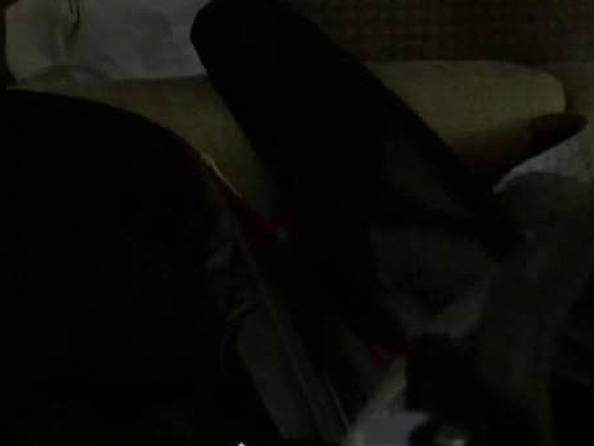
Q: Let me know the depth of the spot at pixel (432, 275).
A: about 69.0 cm
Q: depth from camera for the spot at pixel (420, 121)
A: about 80.0 cm
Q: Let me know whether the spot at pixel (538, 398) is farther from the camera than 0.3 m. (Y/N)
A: N
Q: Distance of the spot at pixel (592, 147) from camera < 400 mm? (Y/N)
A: N
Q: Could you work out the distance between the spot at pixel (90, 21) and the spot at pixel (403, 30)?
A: about 45.5 cm
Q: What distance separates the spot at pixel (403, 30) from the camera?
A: about 129.1 cm
